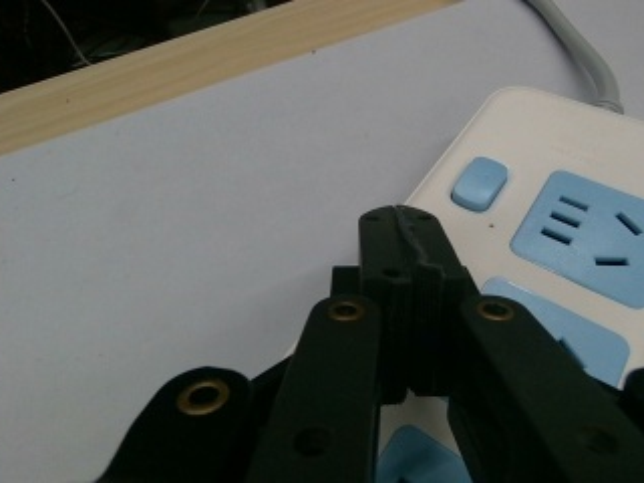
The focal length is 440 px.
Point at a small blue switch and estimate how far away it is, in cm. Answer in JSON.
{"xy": [481, 182], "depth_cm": 12.4}
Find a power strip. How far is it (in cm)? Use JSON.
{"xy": [564, 190], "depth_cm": 12.2}
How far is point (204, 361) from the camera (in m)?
0.14
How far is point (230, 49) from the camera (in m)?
0.27
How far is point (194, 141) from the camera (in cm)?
19.3
